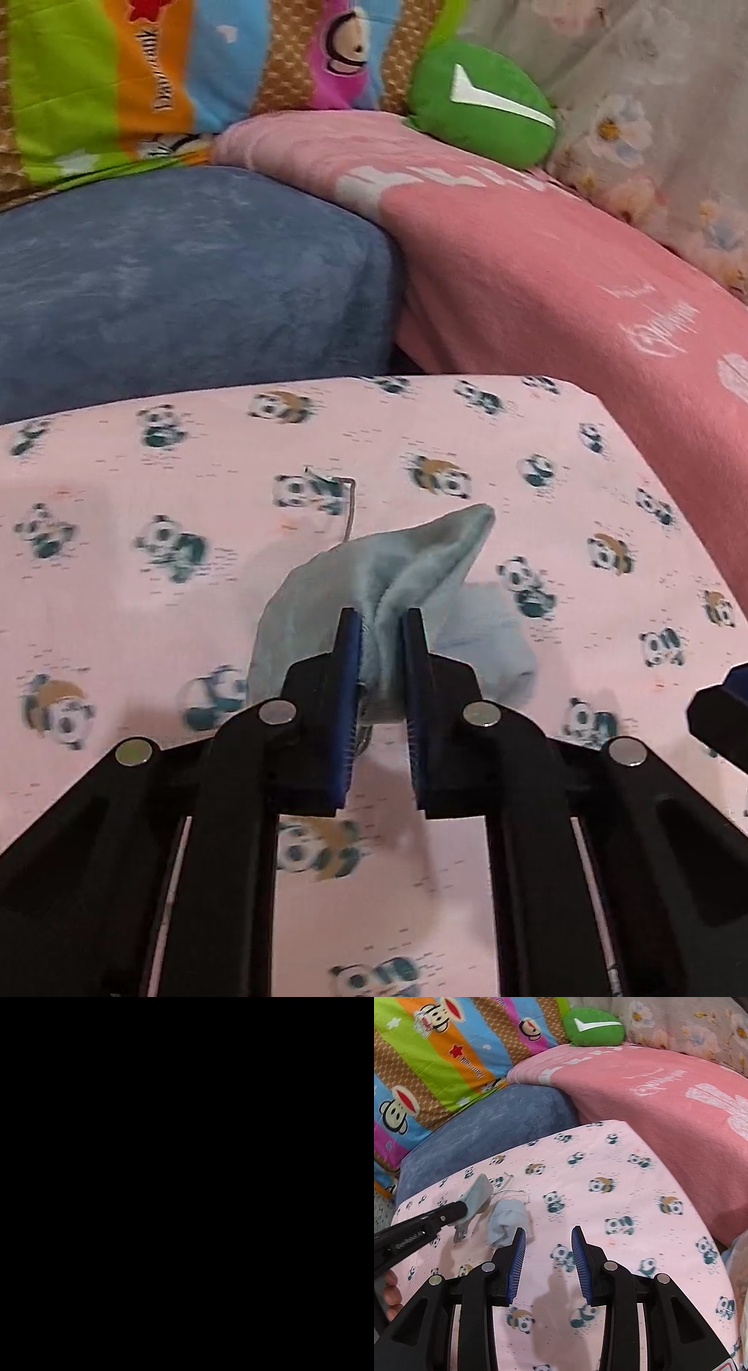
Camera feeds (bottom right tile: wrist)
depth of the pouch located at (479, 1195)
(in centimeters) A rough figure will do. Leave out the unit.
20

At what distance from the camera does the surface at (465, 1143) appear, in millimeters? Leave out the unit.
473

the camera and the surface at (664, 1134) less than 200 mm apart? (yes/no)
No

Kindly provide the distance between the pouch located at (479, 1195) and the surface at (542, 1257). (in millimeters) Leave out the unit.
106

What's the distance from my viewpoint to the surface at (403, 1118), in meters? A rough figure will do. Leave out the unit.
0.50

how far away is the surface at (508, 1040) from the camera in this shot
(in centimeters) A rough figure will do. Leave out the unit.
62

